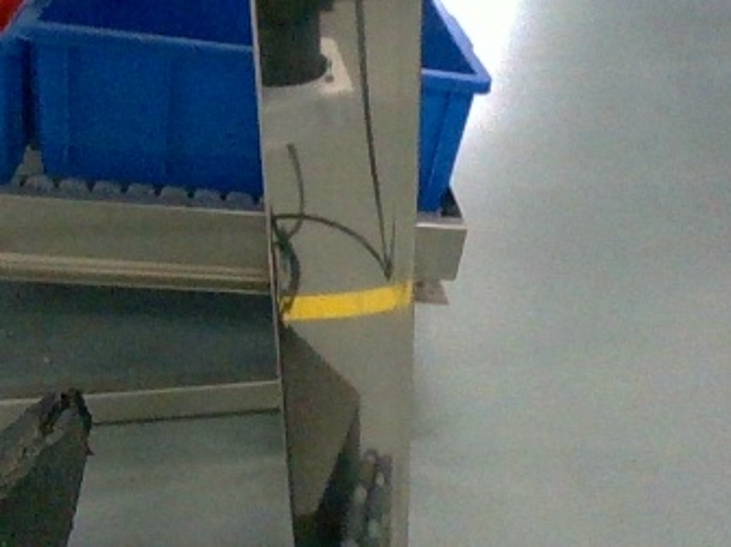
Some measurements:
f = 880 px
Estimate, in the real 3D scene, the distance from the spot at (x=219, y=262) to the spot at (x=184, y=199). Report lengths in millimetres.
80 millimetres
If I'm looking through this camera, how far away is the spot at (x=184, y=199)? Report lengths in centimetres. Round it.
91 centimetres
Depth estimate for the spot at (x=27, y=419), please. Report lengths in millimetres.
95 millimetres
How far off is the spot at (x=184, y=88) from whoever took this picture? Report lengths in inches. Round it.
35 inches
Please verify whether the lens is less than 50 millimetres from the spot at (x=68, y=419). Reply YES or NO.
NO
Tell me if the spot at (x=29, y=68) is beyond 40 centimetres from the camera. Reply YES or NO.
YES
